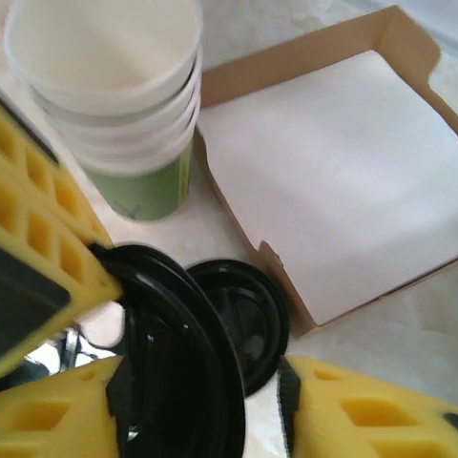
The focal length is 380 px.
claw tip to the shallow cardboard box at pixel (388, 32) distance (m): 0.364
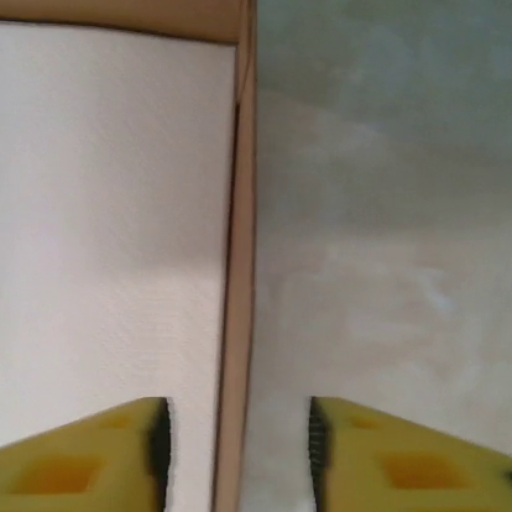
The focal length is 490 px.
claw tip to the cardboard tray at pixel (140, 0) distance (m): 0.121
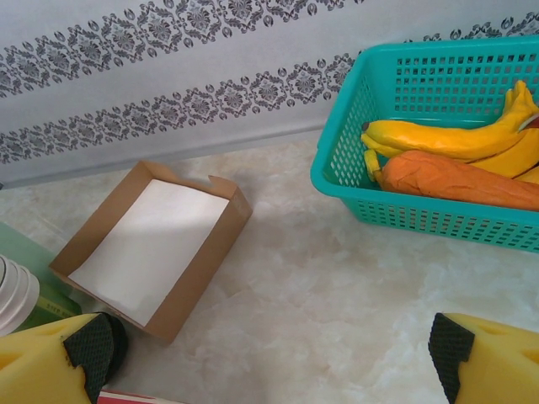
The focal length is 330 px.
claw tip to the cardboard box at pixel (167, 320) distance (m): 0.325
